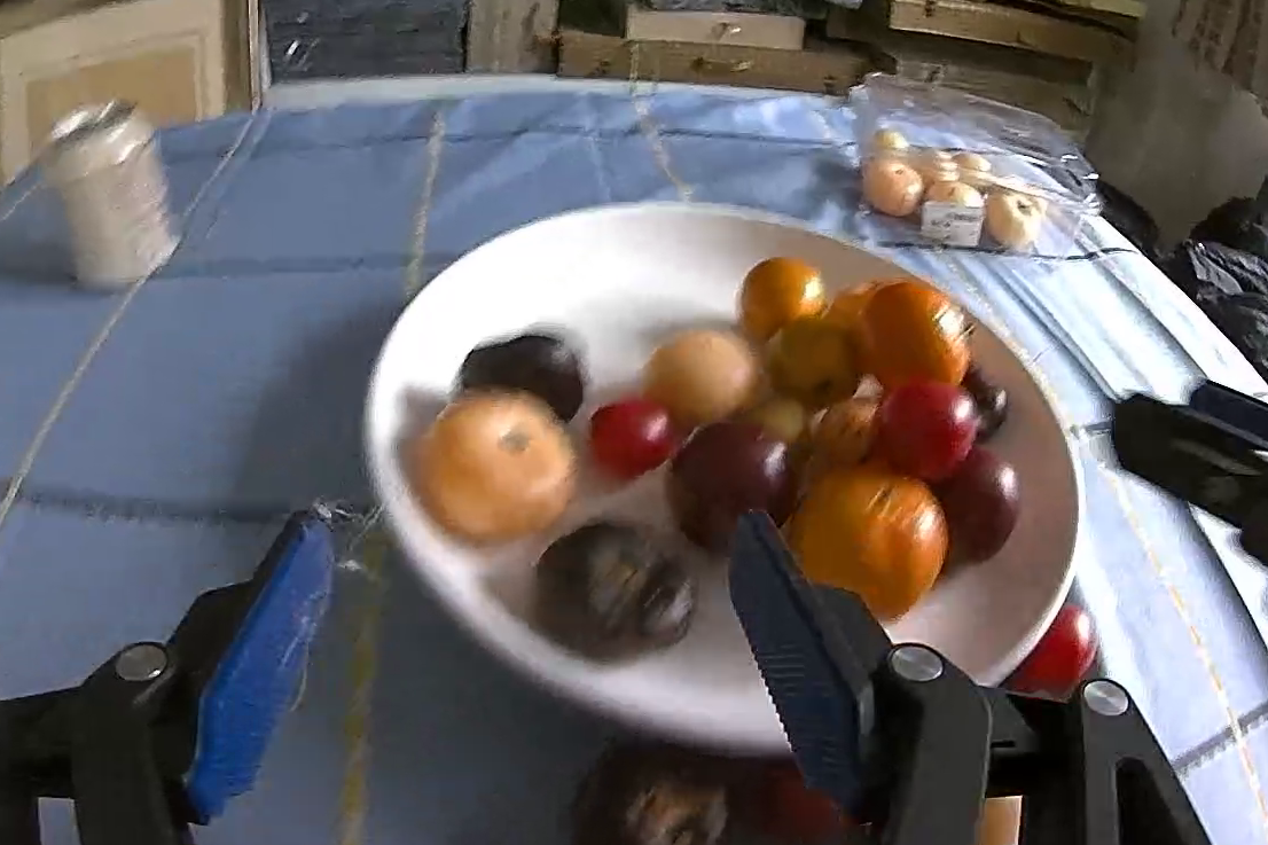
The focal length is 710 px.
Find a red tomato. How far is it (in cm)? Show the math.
Position in the image: (633, 431)
Endpoints: (594, 453), (670, 418)
Span in pixels = sqrt((670 - 594)^2 + (453 - 418)^2) = 84 px
True span ≈ 2.8 cm
Depth = focal length * true span / span in pixels = 710 * 2.8 / 84 = 23.7 cm
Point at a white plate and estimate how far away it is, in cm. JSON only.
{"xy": [608, 276], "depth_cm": 31.8}
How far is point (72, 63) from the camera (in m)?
1.05
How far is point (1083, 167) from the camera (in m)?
0.34
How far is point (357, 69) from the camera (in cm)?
125.4
